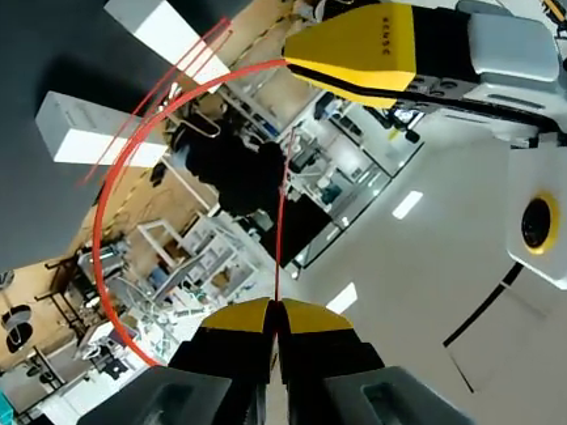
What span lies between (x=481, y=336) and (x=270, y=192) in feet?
5.62

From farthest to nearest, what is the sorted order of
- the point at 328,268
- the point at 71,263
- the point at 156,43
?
1. the point at 328,268
2. the point at 71,263
3. the point at 156,43

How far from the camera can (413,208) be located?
4.35 meters

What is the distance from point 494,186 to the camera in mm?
2452

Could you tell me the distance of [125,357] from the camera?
4.64m

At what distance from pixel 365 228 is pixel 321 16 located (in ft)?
15.84

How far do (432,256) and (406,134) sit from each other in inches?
63.64

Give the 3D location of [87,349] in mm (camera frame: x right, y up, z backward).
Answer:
(-1752, -1322, -1816)

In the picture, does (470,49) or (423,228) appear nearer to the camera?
(470,49)

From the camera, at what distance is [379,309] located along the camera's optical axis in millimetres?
2858

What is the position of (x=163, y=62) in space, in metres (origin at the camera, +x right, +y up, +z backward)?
(-0.251, 0.305, -0.470)

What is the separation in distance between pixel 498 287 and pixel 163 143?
7.172ft

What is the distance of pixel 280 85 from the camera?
3290 mm

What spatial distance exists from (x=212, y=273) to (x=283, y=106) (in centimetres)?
312.8

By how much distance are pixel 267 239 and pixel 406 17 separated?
7.824 ft

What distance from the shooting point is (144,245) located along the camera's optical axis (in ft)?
12.00

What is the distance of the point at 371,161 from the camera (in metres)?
6.09

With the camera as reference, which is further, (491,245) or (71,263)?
(71,263)

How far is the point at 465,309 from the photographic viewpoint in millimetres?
1682

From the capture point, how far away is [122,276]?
8.404 feet

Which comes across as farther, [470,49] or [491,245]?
[491,245]

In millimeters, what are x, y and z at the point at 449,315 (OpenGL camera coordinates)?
(1306, -855, -1795)

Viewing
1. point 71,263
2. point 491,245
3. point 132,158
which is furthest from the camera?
point 71,263
